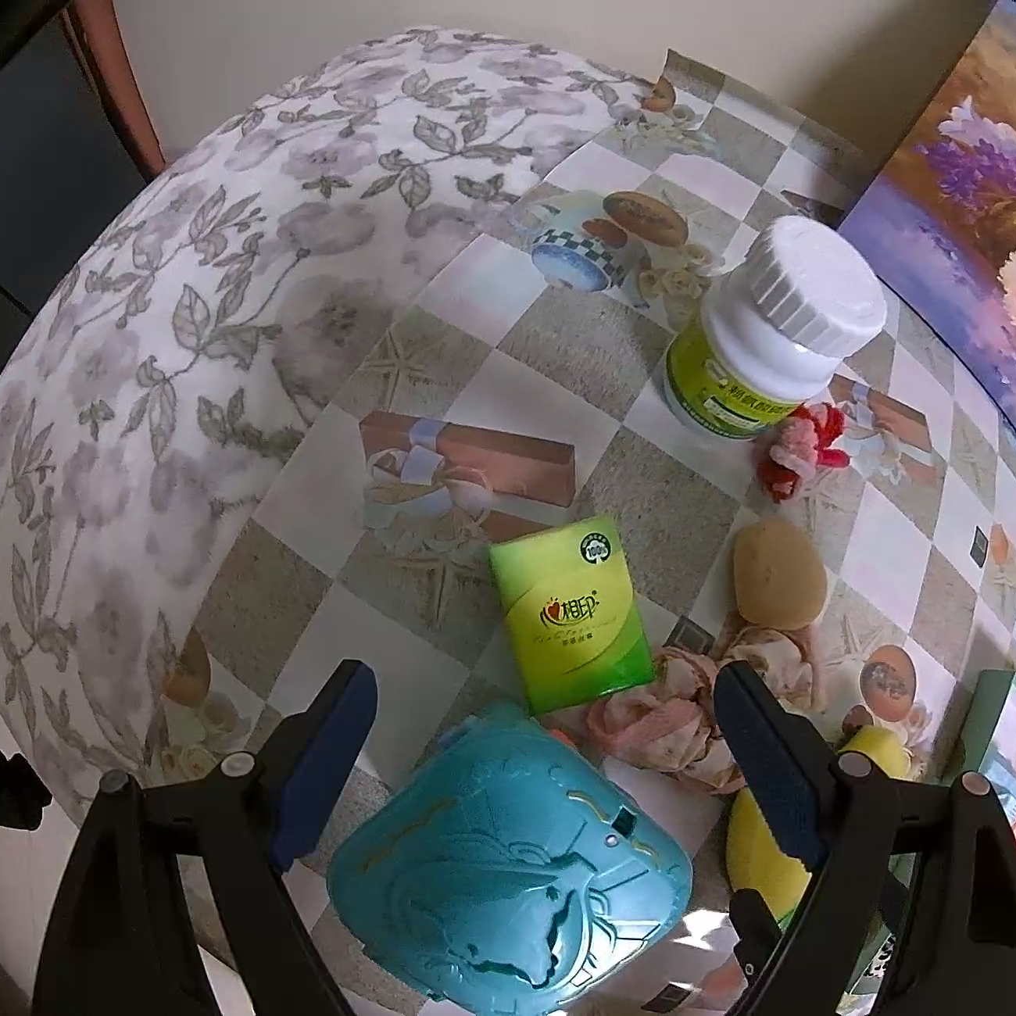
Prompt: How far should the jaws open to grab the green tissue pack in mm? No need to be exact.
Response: 45 mm.

